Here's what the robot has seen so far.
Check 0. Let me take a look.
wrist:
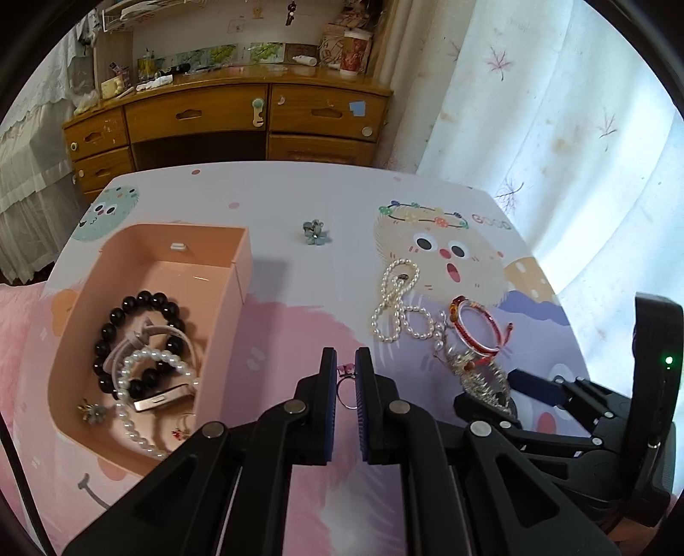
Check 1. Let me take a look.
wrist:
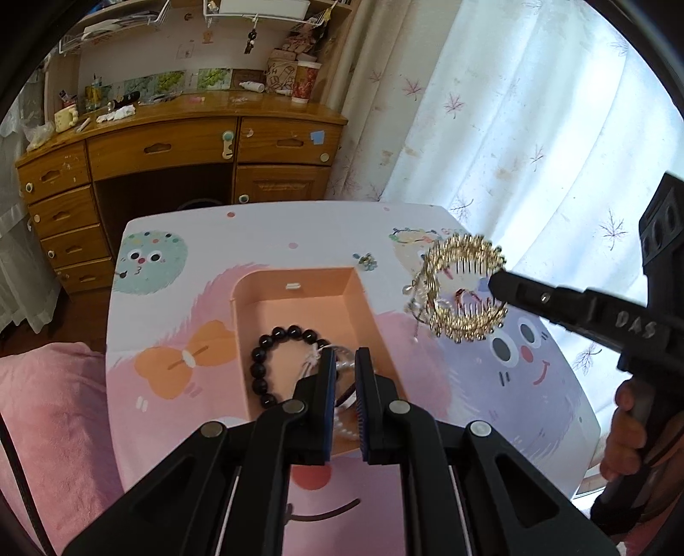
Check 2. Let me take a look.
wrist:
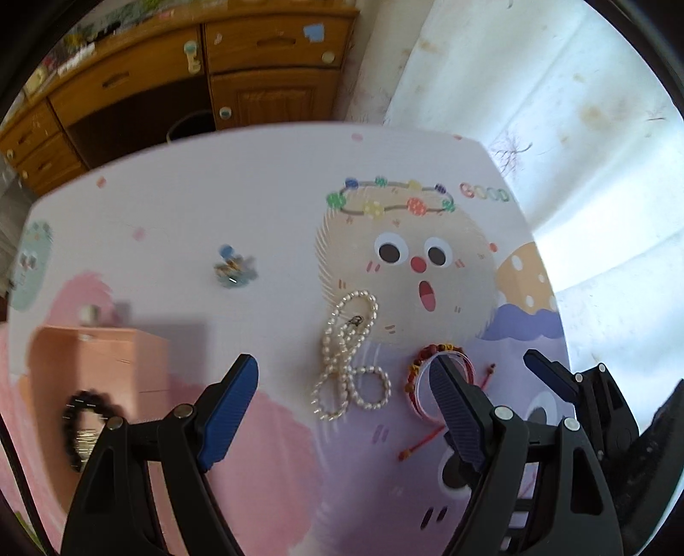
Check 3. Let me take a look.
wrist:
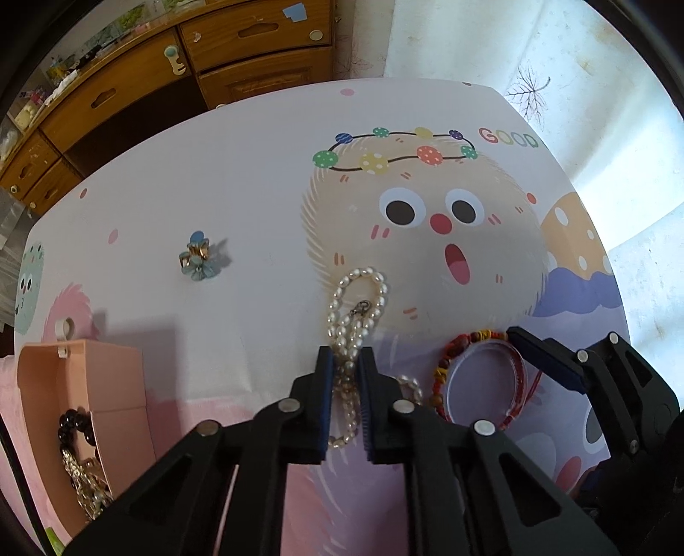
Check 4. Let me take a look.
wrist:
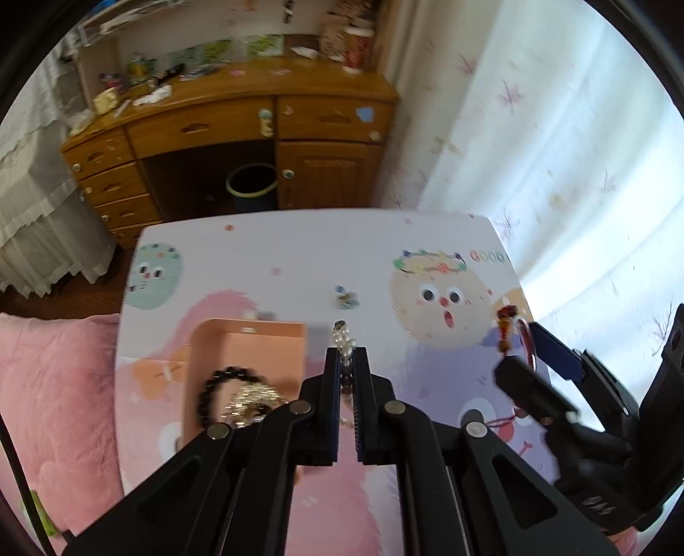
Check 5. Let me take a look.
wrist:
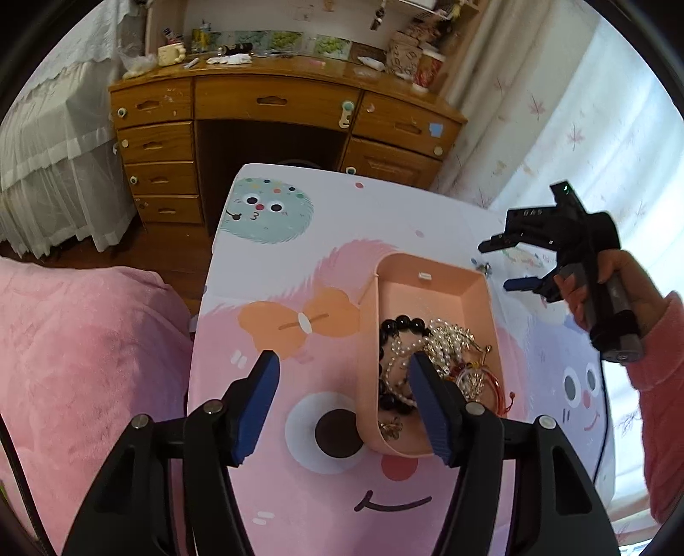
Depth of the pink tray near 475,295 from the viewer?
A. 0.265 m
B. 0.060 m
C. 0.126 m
A.
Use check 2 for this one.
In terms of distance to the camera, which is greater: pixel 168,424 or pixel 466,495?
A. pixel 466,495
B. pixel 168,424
A.
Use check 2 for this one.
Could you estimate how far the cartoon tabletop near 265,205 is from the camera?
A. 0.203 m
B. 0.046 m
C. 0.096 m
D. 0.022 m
A.
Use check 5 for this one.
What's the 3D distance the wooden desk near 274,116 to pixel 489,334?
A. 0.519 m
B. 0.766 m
B.
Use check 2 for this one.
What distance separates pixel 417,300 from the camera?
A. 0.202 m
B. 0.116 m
A.
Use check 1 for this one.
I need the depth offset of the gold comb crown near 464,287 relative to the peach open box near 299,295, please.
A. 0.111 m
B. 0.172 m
A.
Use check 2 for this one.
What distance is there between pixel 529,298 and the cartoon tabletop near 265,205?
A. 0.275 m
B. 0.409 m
A.
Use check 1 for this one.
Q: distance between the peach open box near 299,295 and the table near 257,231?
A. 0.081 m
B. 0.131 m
B.
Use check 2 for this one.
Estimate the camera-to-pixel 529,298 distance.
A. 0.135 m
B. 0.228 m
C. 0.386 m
B.
